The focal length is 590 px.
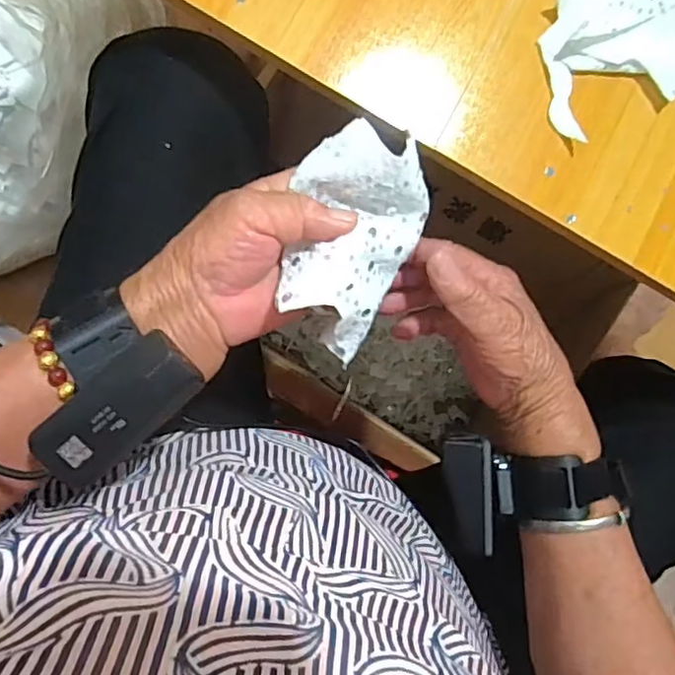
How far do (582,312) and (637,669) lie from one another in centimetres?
42.3

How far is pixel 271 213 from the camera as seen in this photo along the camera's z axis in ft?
0.932

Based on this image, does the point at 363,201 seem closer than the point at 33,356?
No

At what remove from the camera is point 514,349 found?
0.338 metres

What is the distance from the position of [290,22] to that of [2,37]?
14.71 inches

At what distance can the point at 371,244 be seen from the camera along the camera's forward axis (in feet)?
1.006

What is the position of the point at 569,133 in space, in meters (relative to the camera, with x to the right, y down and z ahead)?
(0.135, -0.119, 0.337)

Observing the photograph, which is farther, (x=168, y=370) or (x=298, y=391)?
(x=298, y=391)

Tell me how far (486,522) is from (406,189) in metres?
0.204

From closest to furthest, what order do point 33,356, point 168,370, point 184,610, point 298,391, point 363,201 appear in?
point 184,610 < point 168,370 < point 33,356 < point 363,201 < point 298,391

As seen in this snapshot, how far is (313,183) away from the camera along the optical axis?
30.1 cm

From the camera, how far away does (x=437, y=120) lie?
331mm

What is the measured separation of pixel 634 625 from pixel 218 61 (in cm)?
41.4

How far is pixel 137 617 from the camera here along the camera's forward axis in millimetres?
200

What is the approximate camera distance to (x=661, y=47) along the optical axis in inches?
13.16

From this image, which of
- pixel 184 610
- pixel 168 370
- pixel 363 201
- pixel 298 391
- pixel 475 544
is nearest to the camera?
pixel 184 610

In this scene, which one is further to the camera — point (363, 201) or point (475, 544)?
point (475, 544)

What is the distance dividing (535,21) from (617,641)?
0.343m

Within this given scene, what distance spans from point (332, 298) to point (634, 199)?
200 millimetres

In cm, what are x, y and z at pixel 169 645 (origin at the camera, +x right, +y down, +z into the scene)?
(-5.4, 10.0, 19.8)

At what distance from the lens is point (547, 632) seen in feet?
1.111

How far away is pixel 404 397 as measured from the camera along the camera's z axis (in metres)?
0.768

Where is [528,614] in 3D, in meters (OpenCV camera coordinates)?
(0.113, 0.162, 0.356)
